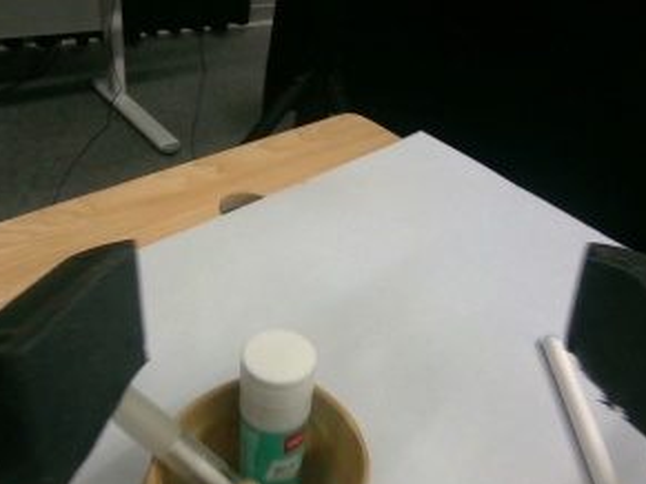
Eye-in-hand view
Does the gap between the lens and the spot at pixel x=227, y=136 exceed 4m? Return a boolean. False
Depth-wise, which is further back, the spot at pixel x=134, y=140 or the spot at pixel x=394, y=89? The spot at pixel x=134, y=140
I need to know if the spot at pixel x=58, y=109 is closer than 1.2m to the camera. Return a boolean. False
